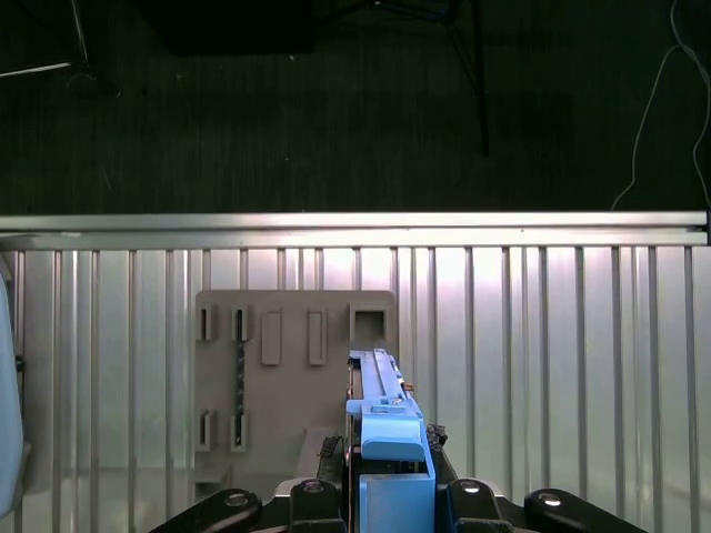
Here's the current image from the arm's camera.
Give me the depth of the point at (383,173). Report lengths in meters. Digits only.
1.27
How long would a straight line from the grey fixture at (279,345) to the point at (696,360) be, in meters? Digits only.
0.44
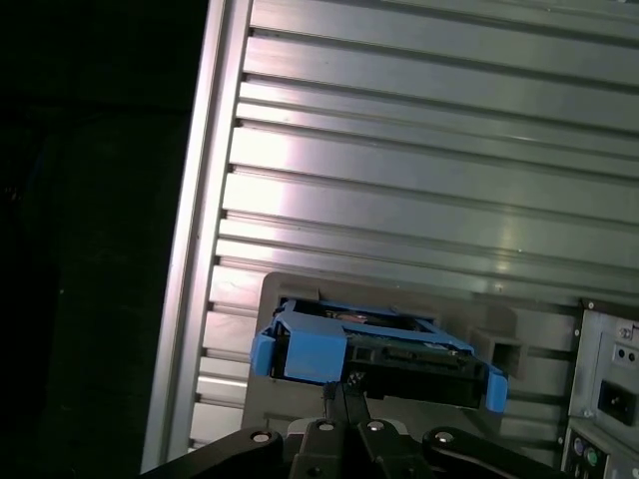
Give me the depth of the disk at (379,349). Report lengths in meters. Digits only.
0.19
How long would a straight line from the disk at (379,349) to the point at (504,143) be, in meters? Digits only.
0.24
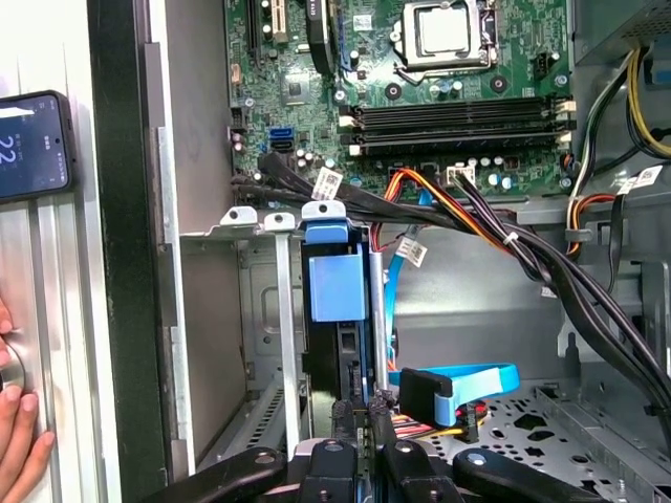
Give me the depth of the point at (243,312). Report lengths in meters. Digits only.
0.32
How long would a straight line from the point at (583,453) to the disk at (338,314) be, in meters? Digits only.
0.17
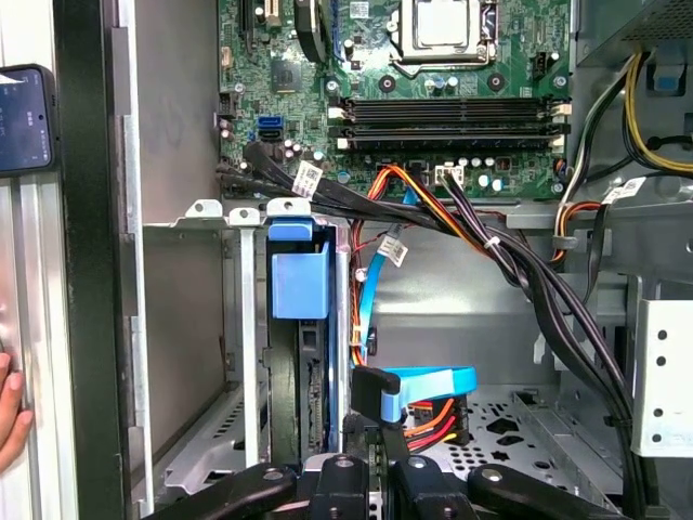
Give me the depth of the disk at (296,284). Report lengths in meters. Digits only.
0.17
How long would a straight line from the disk at (296,284) to the point at (171,432) be, in meters? Digits only.
0.12
